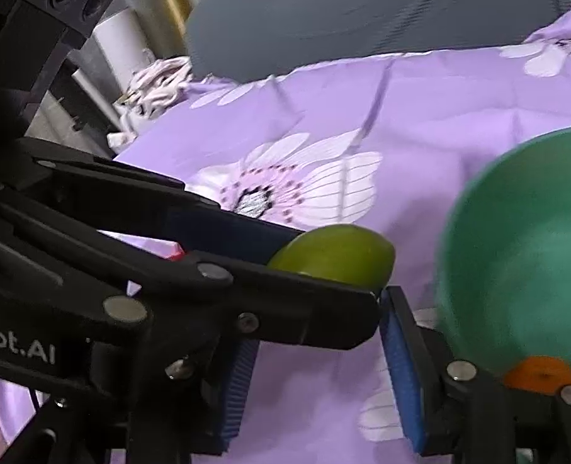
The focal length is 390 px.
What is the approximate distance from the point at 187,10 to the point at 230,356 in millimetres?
1340

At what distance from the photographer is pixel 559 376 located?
12.6 cm

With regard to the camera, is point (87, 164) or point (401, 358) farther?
point (87, 164)

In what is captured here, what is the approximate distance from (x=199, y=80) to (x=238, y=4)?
0.195m

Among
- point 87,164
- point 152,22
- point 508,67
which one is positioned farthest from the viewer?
point 152,22

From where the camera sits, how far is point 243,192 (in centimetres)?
36.9

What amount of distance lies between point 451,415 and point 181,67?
97.2 cm

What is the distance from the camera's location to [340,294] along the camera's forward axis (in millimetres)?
95

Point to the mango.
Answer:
(335, 257)

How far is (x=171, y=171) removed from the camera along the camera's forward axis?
51.3 centimetres

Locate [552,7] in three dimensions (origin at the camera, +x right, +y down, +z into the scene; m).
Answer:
(0.409, -0.345, 0.416)

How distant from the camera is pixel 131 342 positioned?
0.052 metres

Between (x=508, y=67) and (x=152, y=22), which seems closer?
(x=508, y=67)

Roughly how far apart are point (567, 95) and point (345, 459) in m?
0.387

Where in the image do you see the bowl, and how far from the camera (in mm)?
[474,198], 177 mm

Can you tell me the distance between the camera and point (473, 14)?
48.7 centimetres

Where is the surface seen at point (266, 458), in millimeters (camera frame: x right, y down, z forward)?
(-13, 119, 178)

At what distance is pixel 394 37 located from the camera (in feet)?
1.878

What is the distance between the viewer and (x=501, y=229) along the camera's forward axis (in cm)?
19.5
